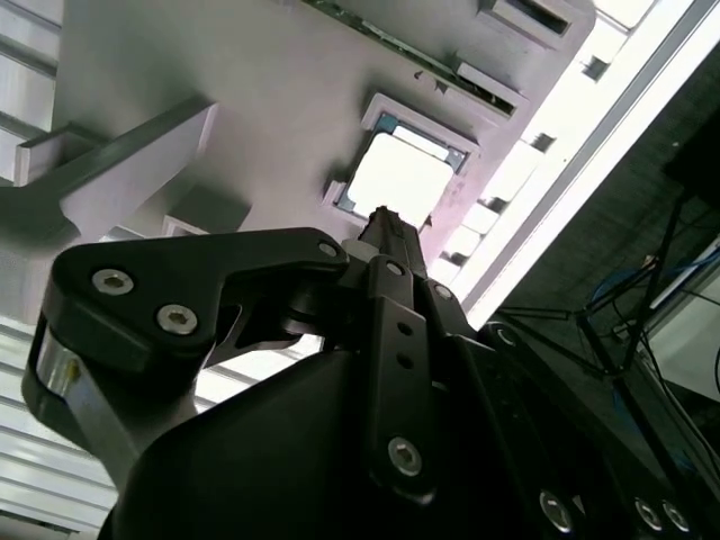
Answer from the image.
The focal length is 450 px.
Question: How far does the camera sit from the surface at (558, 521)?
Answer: Depth: 6.5 cm.

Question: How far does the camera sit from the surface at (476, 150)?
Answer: Depth: 21.4 cm.

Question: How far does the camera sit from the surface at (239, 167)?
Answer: Depth: 23.7 cm.

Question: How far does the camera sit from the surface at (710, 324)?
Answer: Depth: 114.1 cm.

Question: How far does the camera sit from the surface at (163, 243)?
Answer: Depth: 9.1 cm.

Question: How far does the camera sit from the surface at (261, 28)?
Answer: Depth: 20.2 cm.

